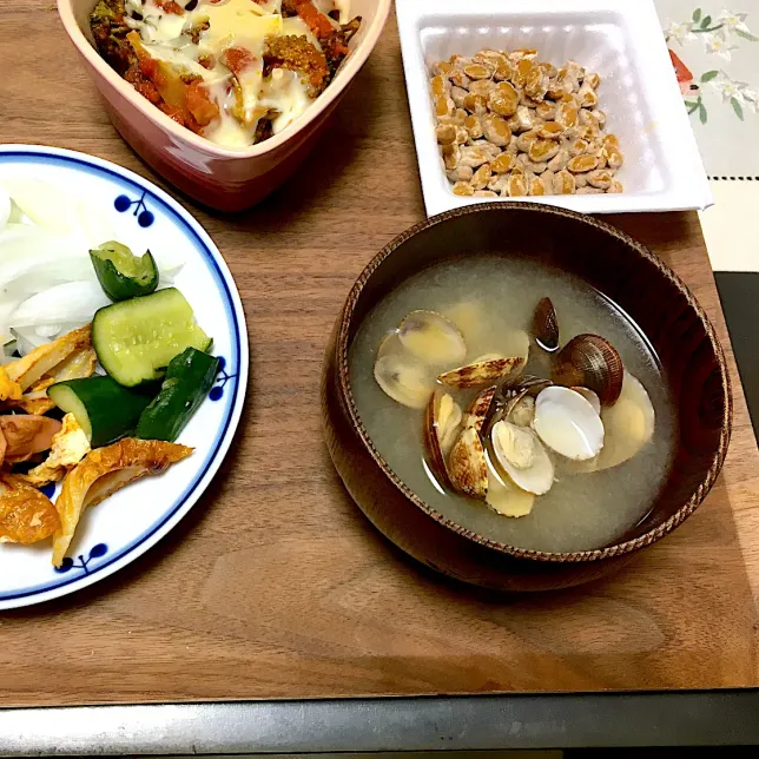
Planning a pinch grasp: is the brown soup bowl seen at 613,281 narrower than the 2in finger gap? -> No
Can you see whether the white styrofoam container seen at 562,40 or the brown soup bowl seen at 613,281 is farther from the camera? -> white styrofoam container
